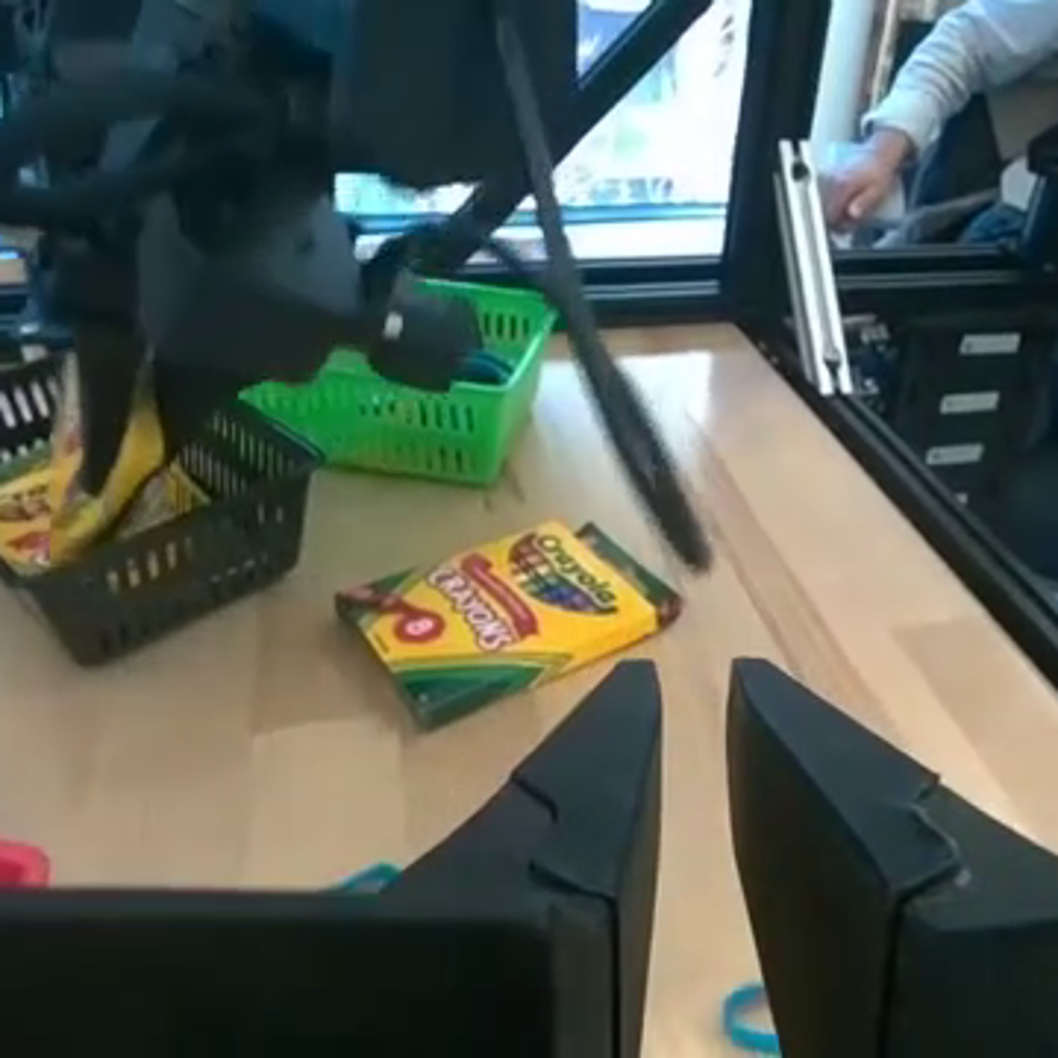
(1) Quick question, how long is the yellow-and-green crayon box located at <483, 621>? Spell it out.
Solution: One hundred eight millimetres.
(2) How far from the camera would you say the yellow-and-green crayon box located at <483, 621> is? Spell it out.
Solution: Three hundred forty-two millimetres.
